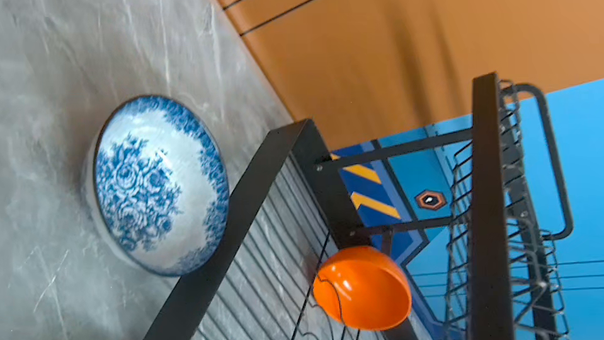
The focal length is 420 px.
Is the floral bowl at pixel (158, 178) narrow enough to fit in the gripper, which opens to 2 inches? Return JSON.
=> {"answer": false}
camera-relative depth of the floral bowl at pixel (158, 178) versus the orange bowl at pixel (359, 286): farther or closer? Return JSON.
=> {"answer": "closer"}
To get the orange bowl at pixel (359, 286) to the floral bowl at pixel (158, 178), which way does it have to go in the frame: down or up? Return JSON.
=> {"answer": "up"}
